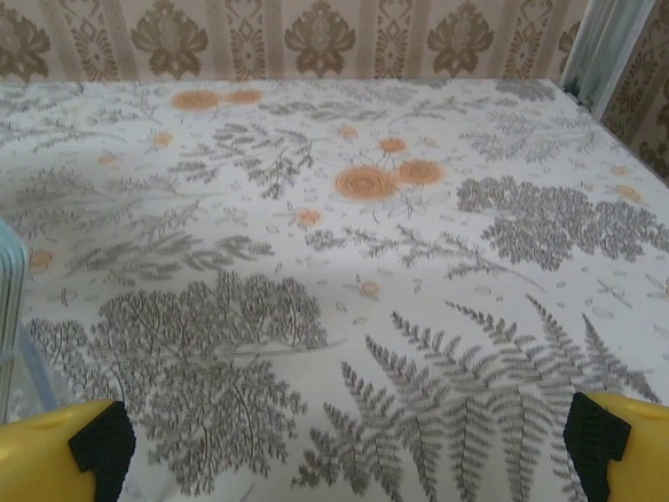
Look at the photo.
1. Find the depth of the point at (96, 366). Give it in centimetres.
19.3cm
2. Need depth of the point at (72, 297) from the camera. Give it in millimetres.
220mm
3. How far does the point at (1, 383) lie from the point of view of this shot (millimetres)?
90mm
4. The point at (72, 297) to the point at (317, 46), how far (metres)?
0.328m
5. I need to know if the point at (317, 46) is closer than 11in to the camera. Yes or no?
no
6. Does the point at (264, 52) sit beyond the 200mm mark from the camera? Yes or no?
yes
